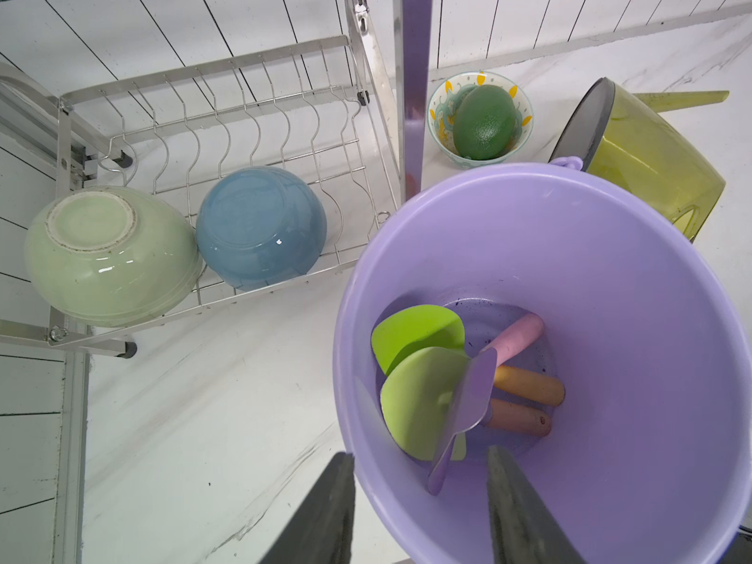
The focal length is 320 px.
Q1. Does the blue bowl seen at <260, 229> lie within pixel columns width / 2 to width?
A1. no

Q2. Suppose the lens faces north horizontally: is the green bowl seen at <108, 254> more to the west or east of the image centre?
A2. west

